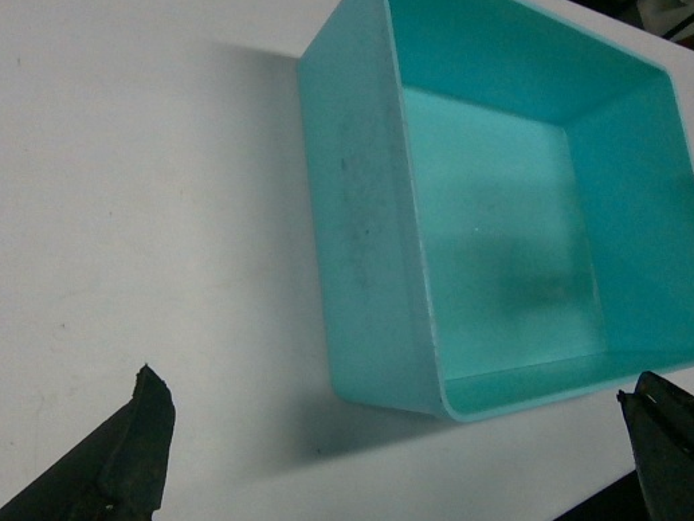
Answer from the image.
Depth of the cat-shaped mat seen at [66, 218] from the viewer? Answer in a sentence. I can't spot any cat-shaped mat.
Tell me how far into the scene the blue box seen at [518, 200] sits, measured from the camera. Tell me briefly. Estimated at 17.5 inches.
